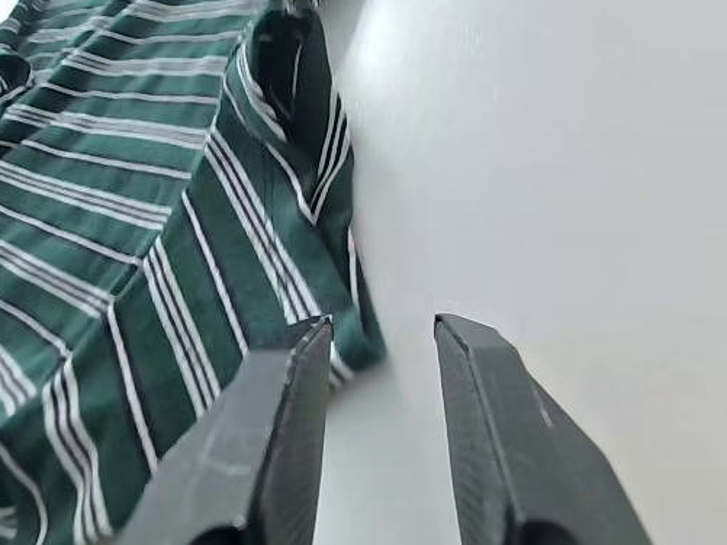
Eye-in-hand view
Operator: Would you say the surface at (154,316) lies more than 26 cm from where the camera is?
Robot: No.
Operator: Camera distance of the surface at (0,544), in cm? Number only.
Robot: 15.5
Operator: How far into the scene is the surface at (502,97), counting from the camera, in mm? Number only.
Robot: 167
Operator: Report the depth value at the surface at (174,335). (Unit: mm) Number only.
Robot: 167
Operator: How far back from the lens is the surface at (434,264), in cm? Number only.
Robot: 14.7
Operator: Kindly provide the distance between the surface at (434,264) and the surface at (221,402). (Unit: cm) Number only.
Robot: 9.7
